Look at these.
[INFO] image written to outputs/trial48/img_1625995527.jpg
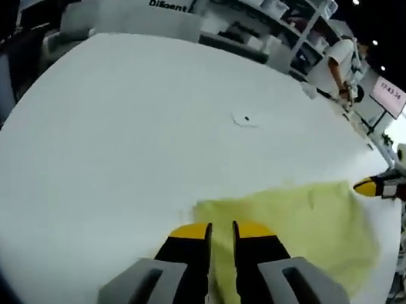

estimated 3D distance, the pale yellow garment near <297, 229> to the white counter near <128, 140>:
24.1 cm
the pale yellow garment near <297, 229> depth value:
16.5 cm
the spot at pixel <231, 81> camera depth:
43.0 cm
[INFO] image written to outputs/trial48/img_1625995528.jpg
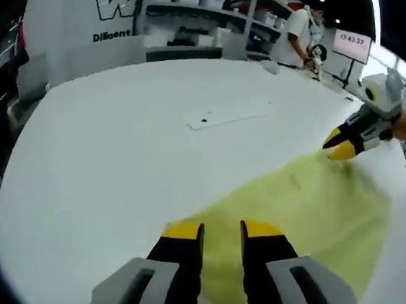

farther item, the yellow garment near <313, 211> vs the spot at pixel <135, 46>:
the spot at pixel <135, 46>
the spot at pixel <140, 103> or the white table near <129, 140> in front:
the white table near <129, 140>
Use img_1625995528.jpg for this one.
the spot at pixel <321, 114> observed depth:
42.8 cm
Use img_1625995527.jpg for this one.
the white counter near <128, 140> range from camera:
18.9 cm
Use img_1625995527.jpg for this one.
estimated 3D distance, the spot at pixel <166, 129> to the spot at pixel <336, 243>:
31.0 cm
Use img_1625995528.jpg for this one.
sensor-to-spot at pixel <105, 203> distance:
16.2 cm
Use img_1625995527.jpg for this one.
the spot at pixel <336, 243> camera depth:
15.5 cm
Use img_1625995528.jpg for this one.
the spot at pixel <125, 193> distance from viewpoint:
17.8 cm
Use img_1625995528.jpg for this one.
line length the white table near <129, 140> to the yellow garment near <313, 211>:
29.0 cm
